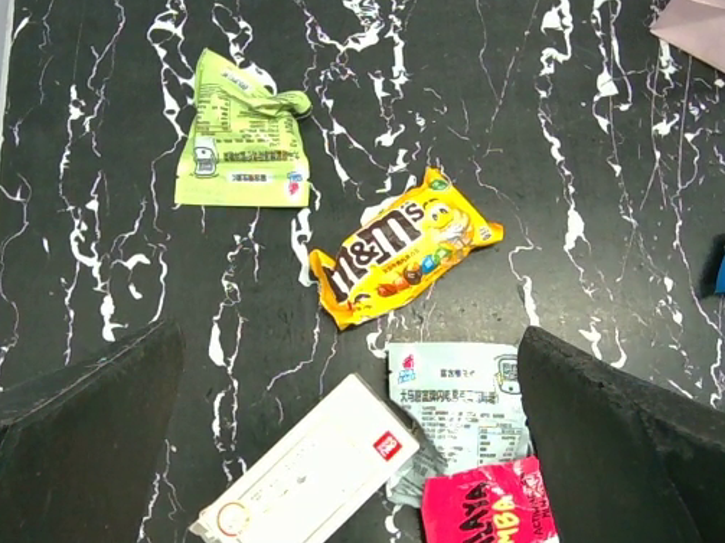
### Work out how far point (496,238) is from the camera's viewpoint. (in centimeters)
35.4 cm

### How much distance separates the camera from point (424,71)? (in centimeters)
39.5 cm

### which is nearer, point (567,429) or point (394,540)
point (567,429)

